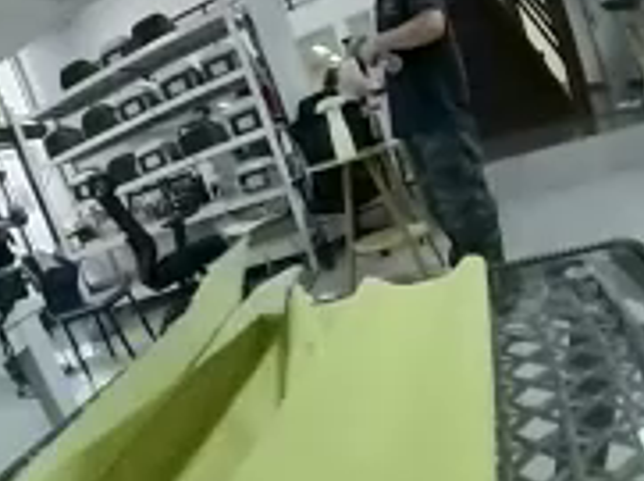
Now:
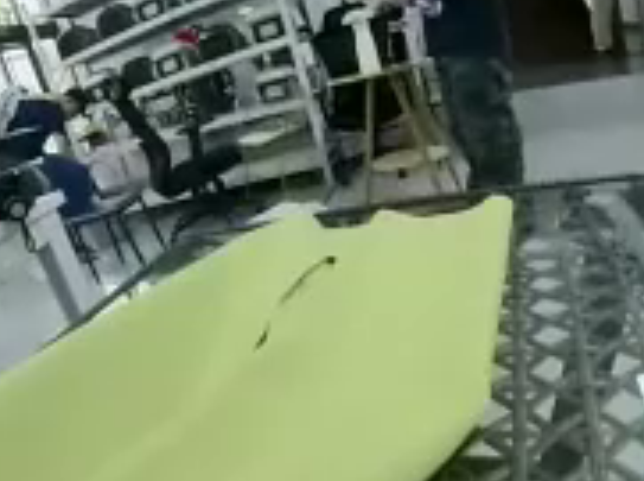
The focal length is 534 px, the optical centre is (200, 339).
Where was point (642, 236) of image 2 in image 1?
[626, 305]
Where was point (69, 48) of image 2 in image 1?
[55, 147]
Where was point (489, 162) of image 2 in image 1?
[468, 235]
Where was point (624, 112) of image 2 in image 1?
[597, 172]
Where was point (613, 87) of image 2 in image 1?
[584, 148]
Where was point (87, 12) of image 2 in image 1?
[72, 112]
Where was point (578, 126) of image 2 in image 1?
[552, 190]
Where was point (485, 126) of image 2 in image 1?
[461, 200]
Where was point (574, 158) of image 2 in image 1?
[552, 227]
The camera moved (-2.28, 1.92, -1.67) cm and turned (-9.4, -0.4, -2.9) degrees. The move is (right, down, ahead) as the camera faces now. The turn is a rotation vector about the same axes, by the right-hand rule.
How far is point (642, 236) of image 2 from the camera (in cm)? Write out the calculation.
In image 1: (626, 305)
Lens distortion: too large to triangulate
Depth ≈ 37.9 cm
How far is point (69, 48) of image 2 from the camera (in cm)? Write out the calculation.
In image 1: (55, 147)
Lens distortion: too large to triangulate
Depth ≈ 378.3 cm
